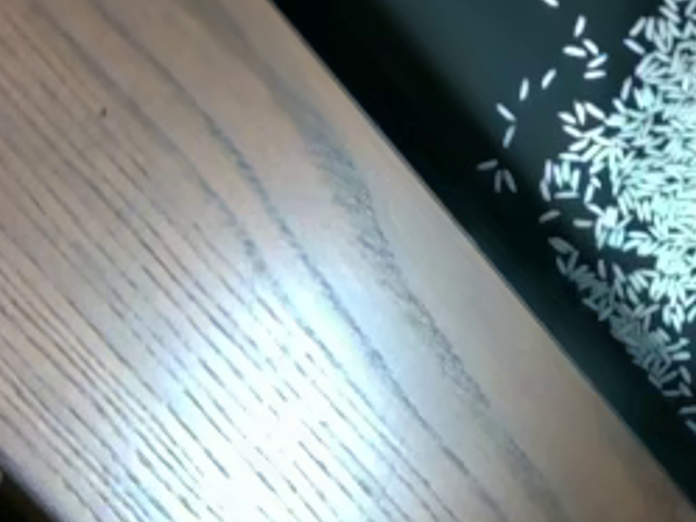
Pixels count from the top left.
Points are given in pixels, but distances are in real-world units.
spatial distance the spot at (669, 168) to the spot at (605, 311): 4.7 centimeters
the spot at (141, 286)/the spot at (669, 168) farther from lens: the spot at (141, 286)
the spot at (605, 311) depth value: 26.6 centimeters
the spot at (689, 255) depth (from camera): 25.8 centimeters
lens-to-spot at (99, 249) distance: 29.9 centimeters
